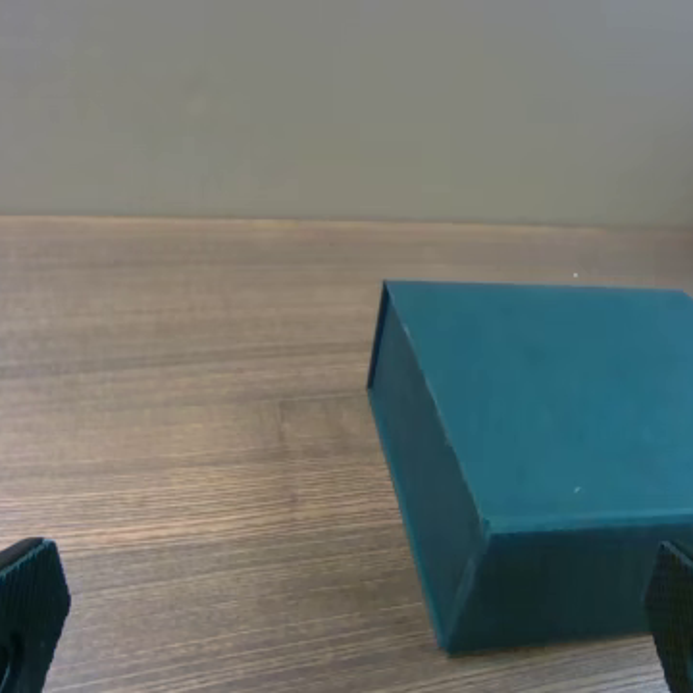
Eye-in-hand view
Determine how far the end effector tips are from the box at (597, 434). 0.202 m
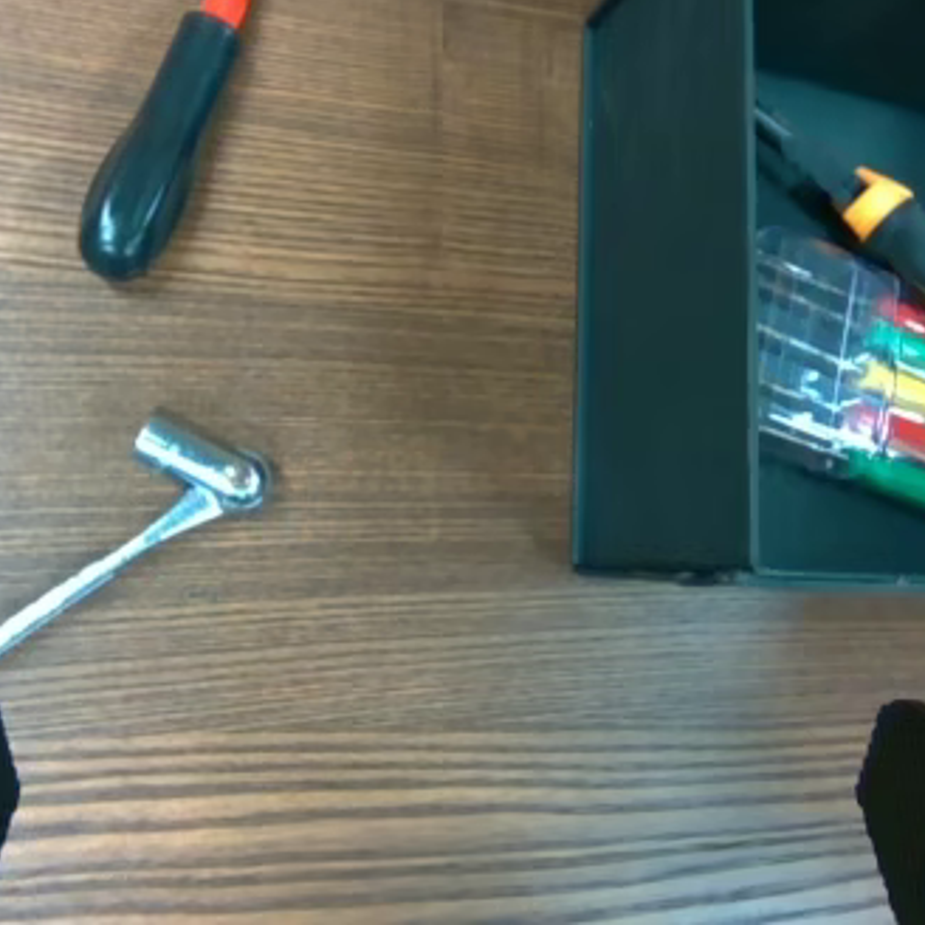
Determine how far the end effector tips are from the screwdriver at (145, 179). 0.179 m
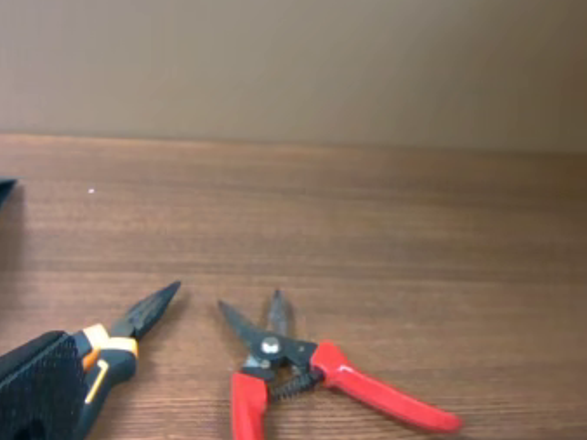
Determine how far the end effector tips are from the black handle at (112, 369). 0.259 m
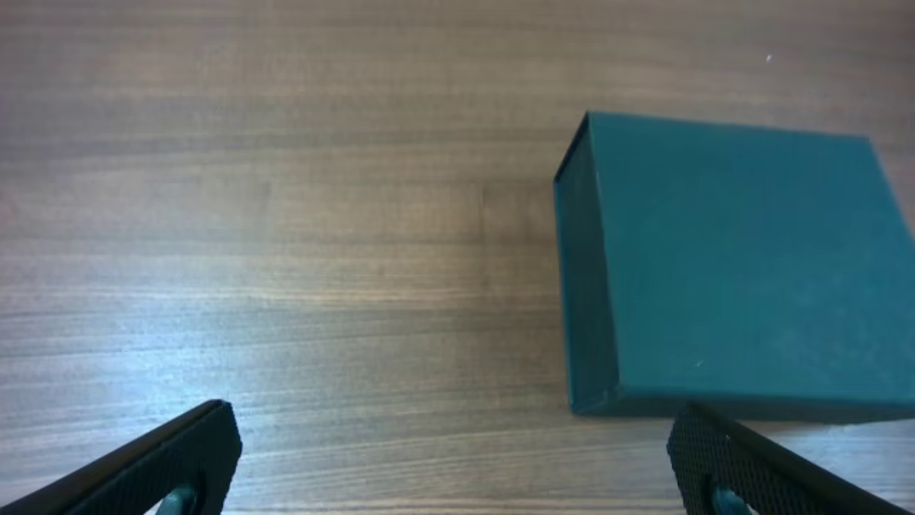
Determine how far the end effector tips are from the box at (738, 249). 0.241 m
